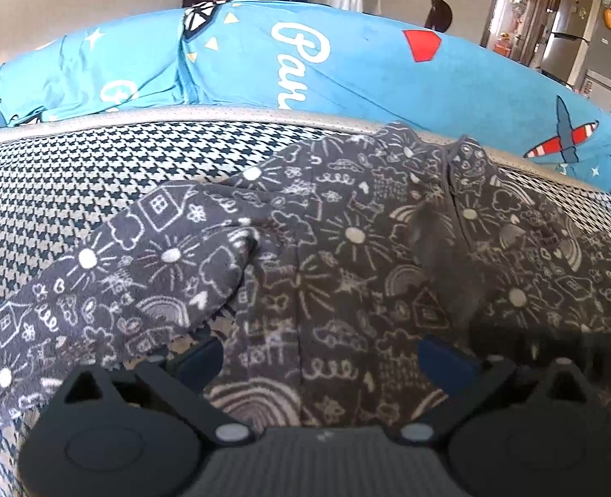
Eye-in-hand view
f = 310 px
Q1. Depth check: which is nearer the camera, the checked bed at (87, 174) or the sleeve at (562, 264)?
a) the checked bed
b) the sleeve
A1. b

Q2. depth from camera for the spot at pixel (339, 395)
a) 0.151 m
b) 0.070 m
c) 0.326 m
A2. a

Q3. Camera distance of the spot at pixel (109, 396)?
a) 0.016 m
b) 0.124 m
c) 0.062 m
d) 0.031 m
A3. c

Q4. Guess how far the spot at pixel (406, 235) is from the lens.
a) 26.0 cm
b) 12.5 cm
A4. a

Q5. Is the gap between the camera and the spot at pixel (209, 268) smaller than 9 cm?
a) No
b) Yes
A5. a

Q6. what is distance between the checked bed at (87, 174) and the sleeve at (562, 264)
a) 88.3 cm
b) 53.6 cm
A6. b

